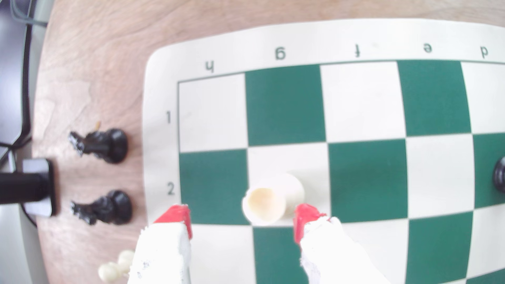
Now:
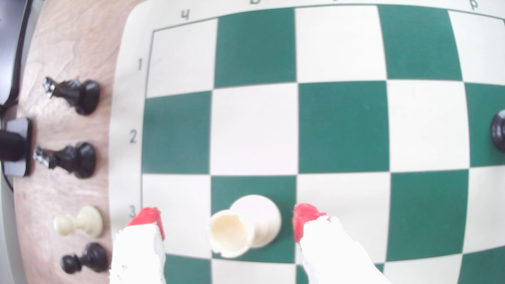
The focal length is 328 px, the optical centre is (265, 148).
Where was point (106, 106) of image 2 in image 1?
[137, 156]
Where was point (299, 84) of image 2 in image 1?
[328, 144]
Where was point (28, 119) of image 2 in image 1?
[48, 160]
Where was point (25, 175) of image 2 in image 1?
[52, 215]
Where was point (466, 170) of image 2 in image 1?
[471, 212]
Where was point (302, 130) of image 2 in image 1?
[332, 186]
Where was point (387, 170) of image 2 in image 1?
[406, 217]
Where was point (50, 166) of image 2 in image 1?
[91, 223]
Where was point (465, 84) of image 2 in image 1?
[473, 135]
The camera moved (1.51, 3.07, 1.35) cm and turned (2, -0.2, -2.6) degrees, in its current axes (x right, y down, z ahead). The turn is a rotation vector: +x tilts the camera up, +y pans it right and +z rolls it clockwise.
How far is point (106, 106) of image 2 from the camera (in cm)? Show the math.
Same point in image 1: (137, 156)
Lens distortion: too large to triangulate
Estimated depth ≈ 15.8 cm
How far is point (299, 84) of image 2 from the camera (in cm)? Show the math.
Same point in image 1: (328, 144)
Lens distortion: small
Corrected for the turn = (328, 144) rotated by (-2, 0.2, 2.6) degrees = (329, 158)
Disparity in y = 158 − 84 = 74 px
Pixels from centre = 158 − 148 = 10 px
Depth = (focal length × move down − pixels from centre × move ahead) ÷ disparity = (328 × 3.07 − 10 × 1.35) ÷ 74 = (1006.96 − 13.5) ÷ 74 = 993.46 ÷ 74 = 13.4 cm
